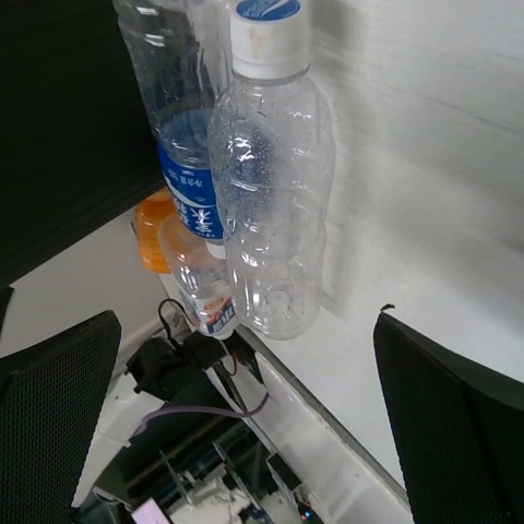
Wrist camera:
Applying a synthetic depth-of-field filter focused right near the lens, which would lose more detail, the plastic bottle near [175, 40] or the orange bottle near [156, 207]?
the orange bottle
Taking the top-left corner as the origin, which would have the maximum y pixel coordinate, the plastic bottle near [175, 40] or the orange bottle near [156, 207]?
the orange bottle
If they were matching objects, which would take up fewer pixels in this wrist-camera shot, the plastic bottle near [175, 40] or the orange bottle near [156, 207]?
the orange bottle
